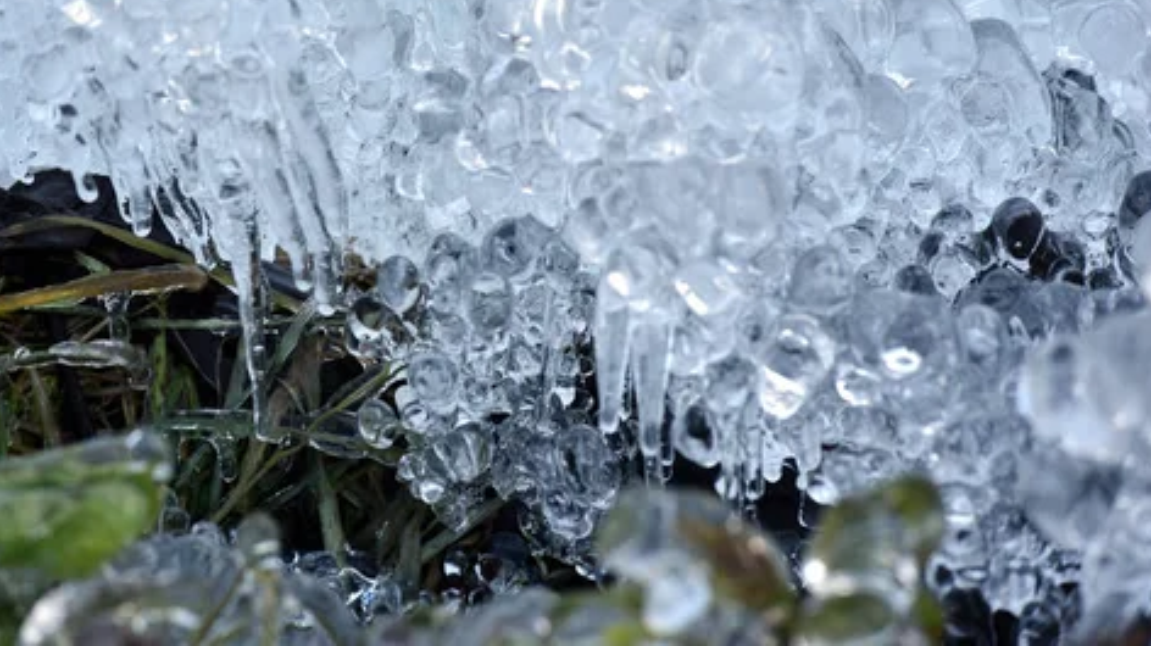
> For this photo, is the spot at (215, 337) or the green leaf seen at (6, 518) closer to the camera?
1) the spot at (215, 337) 2) the green leaf seen at (6, 518)
2)
> Determine whether the icicle seen at (252, 303) is located at a distance greater than 90 centimetres from the camera.
1) No 2) Yes
1)
> Give me the range from the camera to the spot at (710, 305).
1) 289.8 centimetres 2) 148.0 centimetres 3) 75.5 centimetres 4) 38.6 centimetres
4)
> Between the icicle seen at (252, 303) and the green leaf seen at (6, 518), how far is it?
1) 9.4 centimetres 2) 13.7 centimetres
1)
> How far does the camera sit from the spot at (308, 220)?
1) 79.0 centimetres 2) 22.3 centimetres 3) 42.0 centimetres
3)
